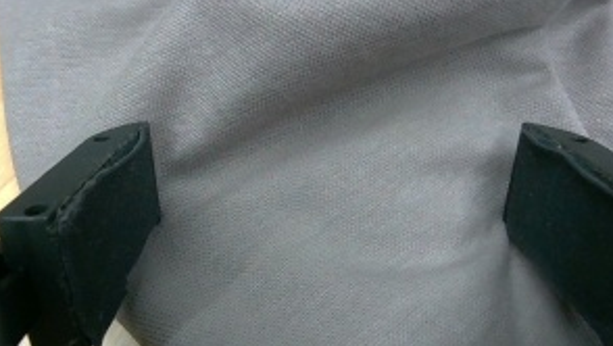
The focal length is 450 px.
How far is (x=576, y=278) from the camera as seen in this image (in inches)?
3.18

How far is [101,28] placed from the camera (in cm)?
12.0

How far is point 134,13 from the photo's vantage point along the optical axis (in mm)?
122

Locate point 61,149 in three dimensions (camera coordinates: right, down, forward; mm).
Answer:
(-56, -6, 103)

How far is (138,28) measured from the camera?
121 mm

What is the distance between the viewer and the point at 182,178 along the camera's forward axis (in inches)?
4.05

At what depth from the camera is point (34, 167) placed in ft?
0.329

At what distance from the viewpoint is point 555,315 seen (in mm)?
93

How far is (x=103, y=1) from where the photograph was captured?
12.5 cm

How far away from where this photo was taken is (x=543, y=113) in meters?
0.114
